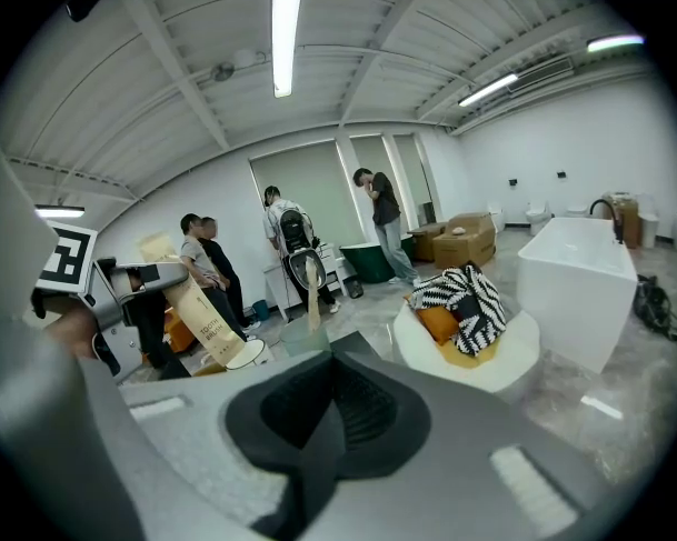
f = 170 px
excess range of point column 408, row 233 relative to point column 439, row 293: 1.89 meters
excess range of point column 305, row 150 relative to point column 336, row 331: 0.85 meters
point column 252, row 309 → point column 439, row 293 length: 2.60 meters
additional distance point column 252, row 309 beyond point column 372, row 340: 1.10 meters
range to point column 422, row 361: 0.73 meters
